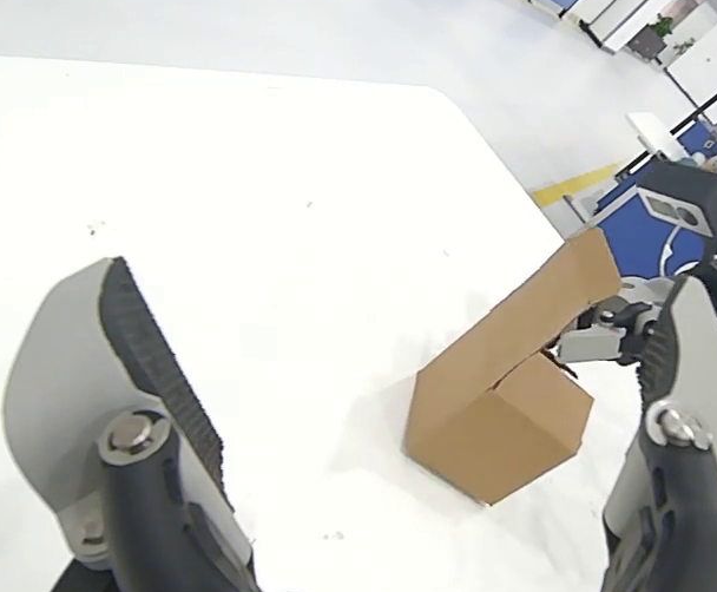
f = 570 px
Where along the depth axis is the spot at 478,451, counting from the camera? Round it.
36 centimeters
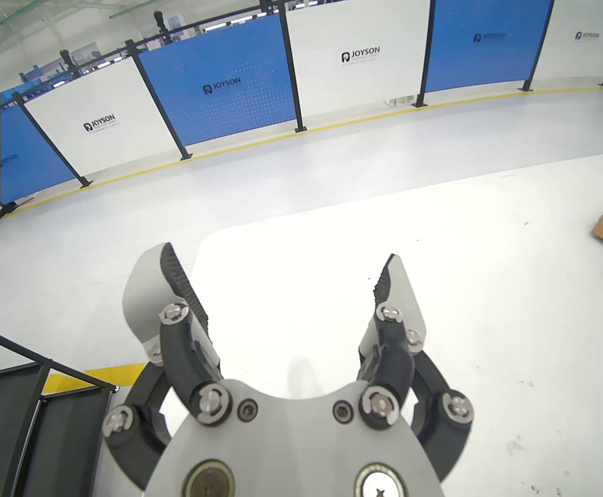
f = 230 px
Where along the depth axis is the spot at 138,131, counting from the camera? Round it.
245 centimeters
